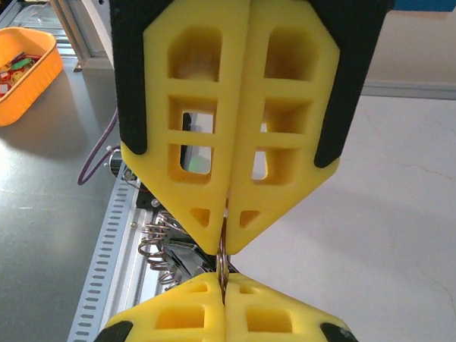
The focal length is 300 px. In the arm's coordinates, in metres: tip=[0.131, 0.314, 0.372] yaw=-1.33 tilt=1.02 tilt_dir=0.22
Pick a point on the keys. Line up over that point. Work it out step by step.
Keys: pixel (221, 264)
Where the gripper would land: (225, 288)
Error right in the picture ≈ -0.001 m
Error up in the picture ≈ 0.004 m
Picture right, in the arm's axes = (cos(yaw), sin(yaw)) = (cos(-1.33), sin(-1.33)) = (0.238, -0.971)
Picture up, in the arm's axes = (-sin(yaw), cos(yaw)) = (0.971, 0.238)
Move = error right × picture right + error up × picture up = -0.001 × (0.238, -0.971) + 0.004 × (0.971, 0.238) = (0.004, 0.002) m
New position = tip + move = (0.131, 0.314) + (0.004, 0.002) = (0.135, 0.316) m
Distance to move = √(0.004² + 0.002²) = 0.004 m
Lined up to begin with (within 0.02 m)? 0.004 < 0.02, so yes
